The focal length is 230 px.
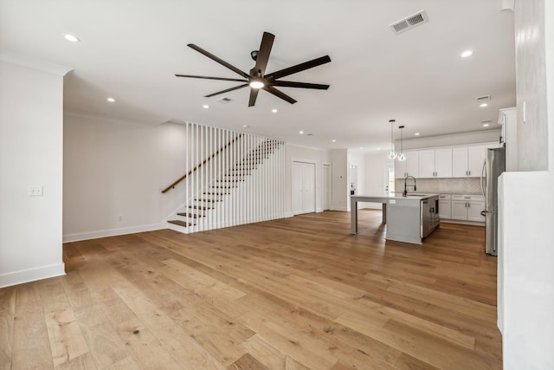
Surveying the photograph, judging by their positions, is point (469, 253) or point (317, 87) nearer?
point (317, 87)

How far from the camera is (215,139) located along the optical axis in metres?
6.45

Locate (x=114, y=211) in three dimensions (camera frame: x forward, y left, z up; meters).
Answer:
(5.38, 3.76, -0.62)

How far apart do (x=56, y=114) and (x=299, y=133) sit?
17.7 ft

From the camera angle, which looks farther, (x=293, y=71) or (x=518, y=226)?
(x=293, y=71)

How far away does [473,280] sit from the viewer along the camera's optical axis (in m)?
2.76

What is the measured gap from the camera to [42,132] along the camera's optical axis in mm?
2982

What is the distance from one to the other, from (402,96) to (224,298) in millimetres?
4209

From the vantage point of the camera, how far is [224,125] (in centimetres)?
614

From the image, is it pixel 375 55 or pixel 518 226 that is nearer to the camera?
pixel 518 226

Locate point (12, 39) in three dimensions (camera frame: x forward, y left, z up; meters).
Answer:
(2.51, 2.86, 1.57)

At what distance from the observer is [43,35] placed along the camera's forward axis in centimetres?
244

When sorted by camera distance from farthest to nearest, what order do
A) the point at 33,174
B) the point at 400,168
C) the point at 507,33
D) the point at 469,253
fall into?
the point at 400,168 > the point at 469,253 > the point at 33,174 > the point at 507,33

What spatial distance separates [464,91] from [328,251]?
11.4 feet

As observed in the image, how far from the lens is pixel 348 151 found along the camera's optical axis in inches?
393

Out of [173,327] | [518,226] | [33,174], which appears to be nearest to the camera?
[518,226]

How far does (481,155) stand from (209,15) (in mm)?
7533

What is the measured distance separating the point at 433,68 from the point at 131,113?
5.53 m

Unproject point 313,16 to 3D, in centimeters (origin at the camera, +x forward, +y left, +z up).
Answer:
(215, -34, 156)

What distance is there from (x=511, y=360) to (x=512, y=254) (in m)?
0.37

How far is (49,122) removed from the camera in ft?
9.94

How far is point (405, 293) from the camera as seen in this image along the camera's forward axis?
2434mm

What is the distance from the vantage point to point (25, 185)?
286cm
